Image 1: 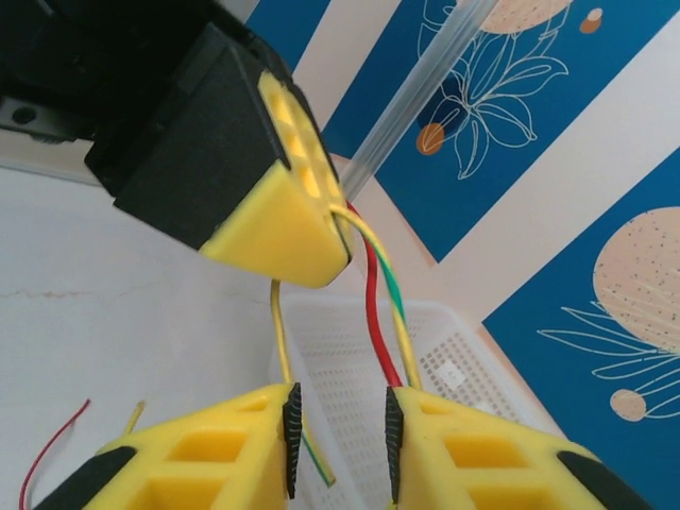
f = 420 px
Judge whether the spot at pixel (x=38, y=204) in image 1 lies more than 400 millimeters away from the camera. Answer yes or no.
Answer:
yes
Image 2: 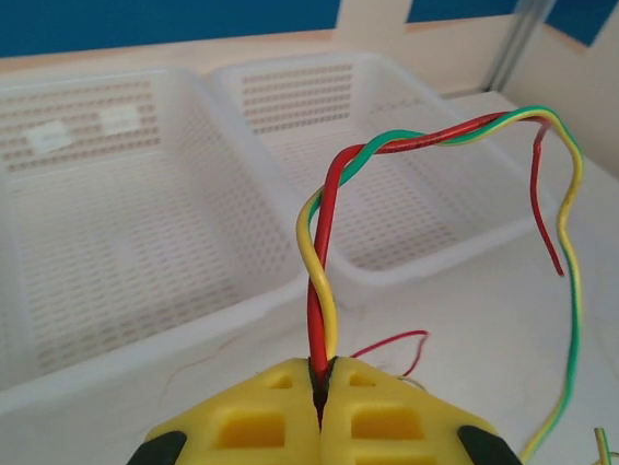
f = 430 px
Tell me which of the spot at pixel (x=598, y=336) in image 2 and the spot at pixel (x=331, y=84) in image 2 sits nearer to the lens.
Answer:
spot at pixel (x=598, y=336) in image 2
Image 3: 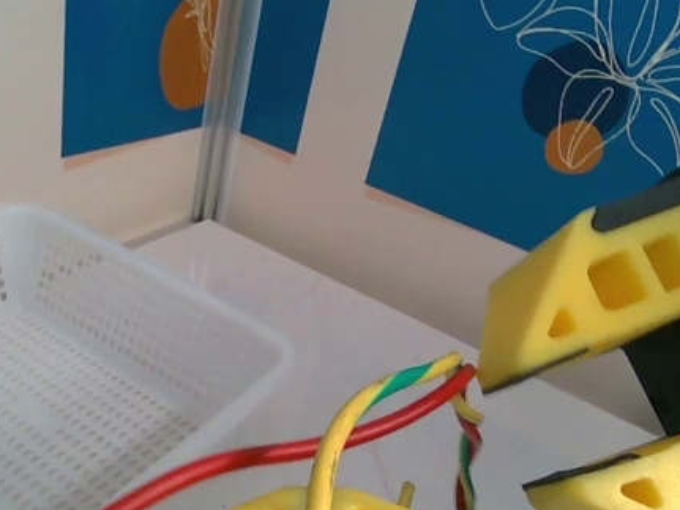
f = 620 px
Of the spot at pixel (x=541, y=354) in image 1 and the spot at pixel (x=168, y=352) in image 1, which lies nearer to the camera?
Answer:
spot at pixel (x=168, y=352) in image 1
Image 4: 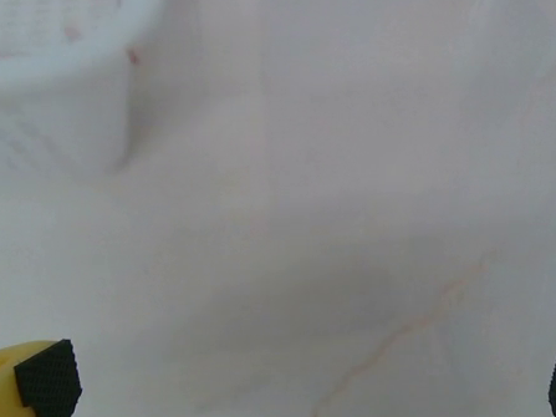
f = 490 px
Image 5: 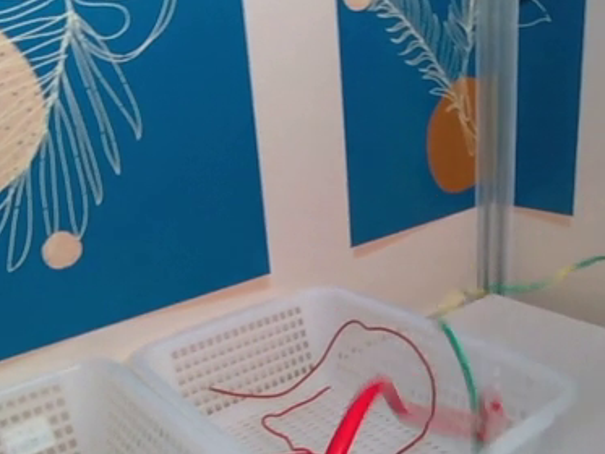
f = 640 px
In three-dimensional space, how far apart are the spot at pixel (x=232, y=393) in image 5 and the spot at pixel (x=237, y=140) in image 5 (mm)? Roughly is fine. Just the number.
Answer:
272
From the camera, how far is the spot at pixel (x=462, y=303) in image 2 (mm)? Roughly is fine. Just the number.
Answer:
455
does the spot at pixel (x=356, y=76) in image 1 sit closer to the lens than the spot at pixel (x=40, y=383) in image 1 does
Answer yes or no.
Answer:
no
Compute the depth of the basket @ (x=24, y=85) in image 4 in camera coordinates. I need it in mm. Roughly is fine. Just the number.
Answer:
133
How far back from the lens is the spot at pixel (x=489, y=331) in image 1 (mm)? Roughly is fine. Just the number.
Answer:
627
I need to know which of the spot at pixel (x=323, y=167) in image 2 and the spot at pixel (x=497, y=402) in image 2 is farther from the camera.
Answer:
spot at pixel (x=323, y=167) in image 2
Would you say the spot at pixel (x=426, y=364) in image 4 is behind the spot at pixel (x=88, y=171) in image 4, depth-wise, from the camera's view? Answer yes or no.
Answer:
no
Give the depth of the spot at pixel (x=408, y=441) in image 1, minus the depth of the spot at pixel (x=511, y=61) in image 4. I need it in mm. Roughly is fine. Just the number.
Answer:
-206
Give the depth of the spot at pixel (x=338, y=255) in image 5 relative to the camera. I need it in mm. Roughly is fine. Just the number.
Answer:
807
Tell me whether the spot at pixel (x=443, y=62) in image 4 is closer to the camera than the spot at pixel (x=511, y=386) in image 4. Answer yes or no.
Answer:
no
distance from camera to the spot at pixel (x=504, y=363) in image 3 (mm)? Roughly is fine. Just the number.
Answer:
120
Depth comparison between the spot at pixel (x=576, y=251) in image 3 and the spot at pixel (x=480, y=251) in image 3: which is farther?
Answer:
spot at pixel (x=480, y=251) in image 3
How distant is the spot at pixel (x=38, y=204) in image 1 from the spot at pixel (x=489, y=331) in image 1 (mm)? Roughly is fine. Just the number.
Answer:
629
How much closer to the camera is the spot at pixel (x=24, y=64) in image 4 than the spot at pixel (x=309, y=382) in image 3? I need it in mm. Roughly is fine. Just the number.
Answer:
505
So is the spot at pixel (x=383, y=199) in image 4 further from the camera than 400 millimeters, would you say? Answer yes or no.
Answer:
no
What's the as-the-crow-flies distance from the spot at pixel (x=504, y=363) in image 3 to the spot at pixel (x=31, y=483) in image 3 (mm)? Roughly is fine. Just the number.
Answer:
434
